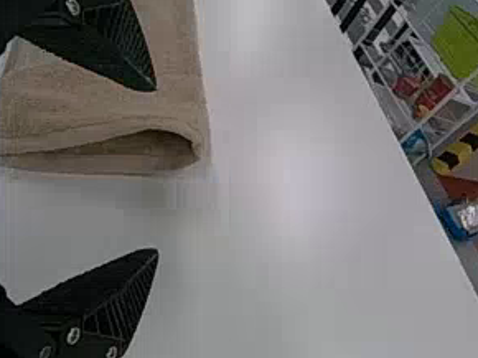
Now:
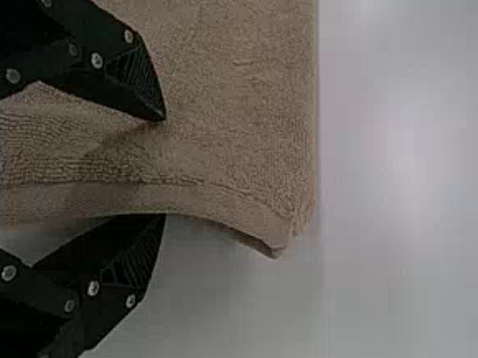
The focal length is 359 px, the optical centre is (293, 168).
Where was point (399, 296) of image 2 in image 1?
[260, 199]
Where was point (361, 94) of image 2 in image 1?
[232, 94]
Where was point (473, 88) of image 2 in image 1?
[305, 92]
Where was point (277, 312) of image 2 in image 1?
[190, 204]
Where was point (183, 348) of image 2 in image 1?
[139, 219]
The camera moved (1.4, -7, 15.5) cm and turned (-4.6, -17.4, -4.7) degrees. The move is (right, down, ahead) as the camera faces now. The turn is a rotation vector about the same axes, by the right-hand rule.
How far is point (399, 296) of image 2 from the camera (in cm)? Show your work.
Match in image 1: (260, 199)
Lens distortion: small
Without the rotation = (260, 199) rotated by (4.6, 17.4, 4.7) degrees = (369, 172)
Parallax in y = 172 - 296 = -124 px
Pixels from centre = 172 - 168 = 4 px
Depth = (focal length × move down - pixels from centre × move ahead) / parallax = (359 × (-7) - 4 × 15.5) / (-124) = (-2513 - 62) / (-124) = -2575 / (-124) = 20.8 cm
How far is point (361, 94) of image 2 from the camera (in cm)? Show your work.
Match in image 1: (232, 94)
Lens distortion: small
Without the rotation = (232, 94) rotated by (4.6, 17.4, 4.7) degrees = (349, 63)
Parallax in y = 63 - 94 = -31 px
Pixels from centre = 63 - 168 = -105 px
Depth = (focal length × move down - pixels from centre × move ahead) / parallax = (359 × (-7) - (-105) × 15.5) / (-31) = (-2513 - (-1627.5)) / (-31) = -885.5 / (-31) = 28.6 cm
